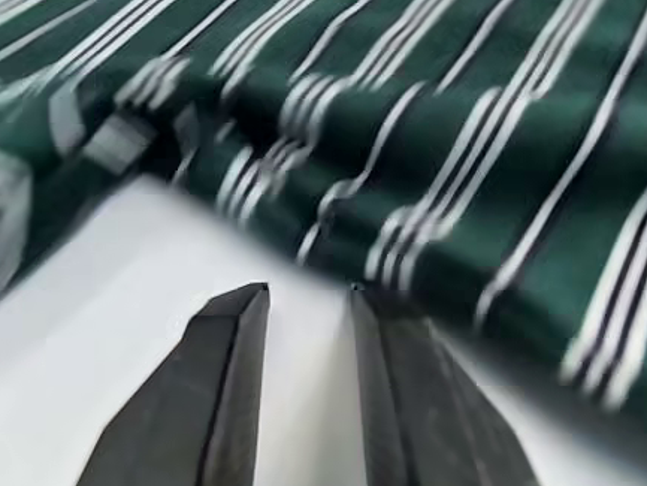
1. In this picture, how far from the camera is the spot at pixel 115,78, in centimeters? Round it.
The depth is 13 centimeters.
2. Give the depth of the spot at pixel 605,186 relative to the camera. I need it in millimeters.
Around 101 millimeters.
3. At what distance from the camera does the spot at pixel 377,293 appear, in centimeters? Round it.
The spot at pixel 377,293 sits about 9 centimeters away.
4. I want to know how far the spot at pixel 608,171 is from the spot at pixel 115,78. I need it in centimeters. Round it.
Straight line: 13 centimeters.
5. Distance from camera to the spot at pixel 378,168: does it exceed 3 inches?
yes
